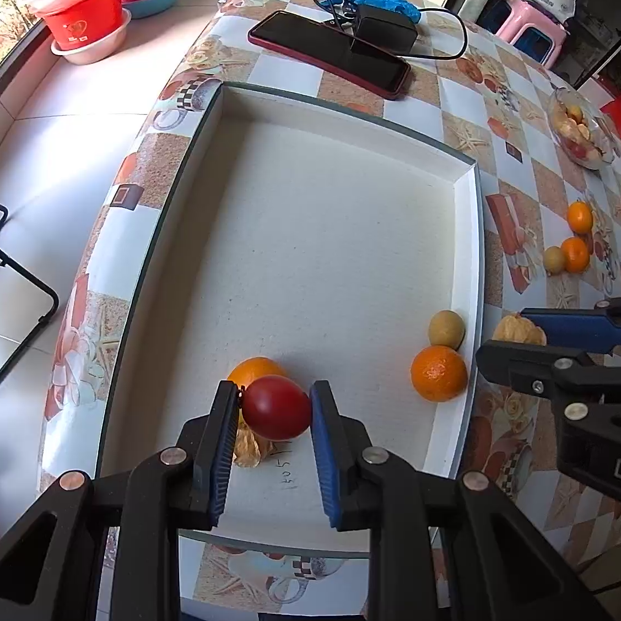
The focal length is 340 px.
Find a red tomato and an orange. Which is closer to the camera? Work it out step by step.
Red tomato: at (275, 407), depth ≈ 10.6 cm
Orange: at (438, 372), depth ≈ 18.2 cm
Depths: 10.6 < 18.2
Closer to the camera: red tomato
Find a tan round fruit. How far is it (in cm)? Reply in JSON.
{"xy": [447, 327], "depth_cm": 20.0}
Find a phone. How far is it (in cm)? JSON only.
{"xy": [303, 39], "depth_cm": 26.4}
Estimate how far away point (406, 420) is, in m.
0.206
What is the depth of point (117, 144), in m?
0.845
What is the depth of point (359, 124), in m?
0.222
